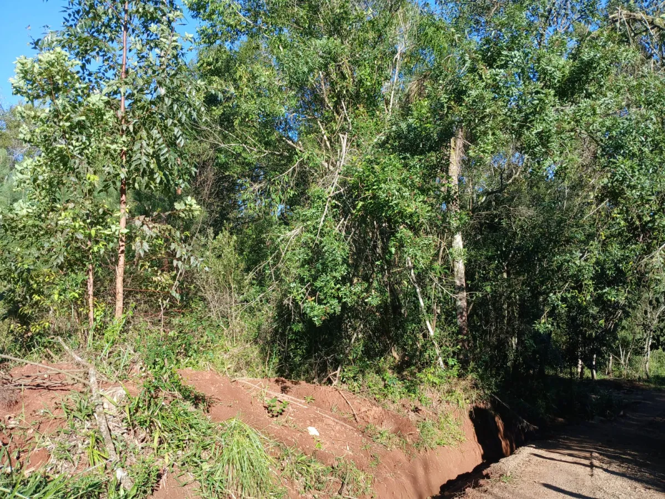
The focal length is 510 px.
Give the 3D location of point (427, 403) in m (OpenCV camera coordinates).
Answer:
(2.01, 3.26, 10.77)

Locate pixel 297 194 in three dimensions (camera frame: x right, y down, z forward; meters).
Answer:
(-0.91, -1.42, 13.10)

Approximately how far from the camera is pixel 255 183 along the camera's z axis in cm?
1387

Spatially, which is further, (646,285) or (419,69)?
(419,69)

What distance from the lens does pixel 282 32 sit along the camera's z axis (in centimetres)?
1385

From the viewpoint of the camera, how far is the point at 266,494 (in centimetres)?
605

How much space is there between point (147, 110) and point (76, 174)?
4.38ft

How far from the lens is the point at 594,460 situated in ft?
31.4

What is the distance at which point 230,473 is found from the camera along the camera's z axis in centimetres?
588

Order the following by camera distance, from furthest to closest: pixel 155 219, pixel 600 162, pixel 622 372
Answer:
pixel 622 372 → pixel 155 219 → pixel 600 162

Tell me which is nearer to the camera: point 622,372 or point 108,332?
point 108,332

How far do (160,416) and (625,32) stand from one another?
41.4 ft

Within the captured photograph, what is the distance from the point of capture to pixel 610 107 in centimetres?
976

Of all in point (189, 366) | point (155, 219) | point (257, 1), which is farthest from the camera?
point (257, 1)

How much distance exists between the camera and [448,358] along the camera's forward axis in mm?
11383

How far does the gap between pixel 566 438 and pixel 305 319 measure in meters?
7.94

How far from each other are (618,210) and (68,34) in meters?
9.79

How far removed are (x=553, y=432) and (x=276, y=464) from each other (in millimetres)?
10914

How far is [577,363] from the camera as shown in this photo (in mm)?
18812

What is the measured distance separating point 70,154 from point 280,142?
770 centimetres

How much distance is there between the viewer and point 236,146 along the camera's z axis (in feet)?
44.7

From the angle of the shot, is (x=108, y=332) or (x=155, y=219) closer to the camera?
(x=108, y=332)

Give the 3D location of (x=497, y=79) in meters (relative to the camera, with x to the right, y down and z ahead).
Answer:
(3.03, -3.11, 9.30)
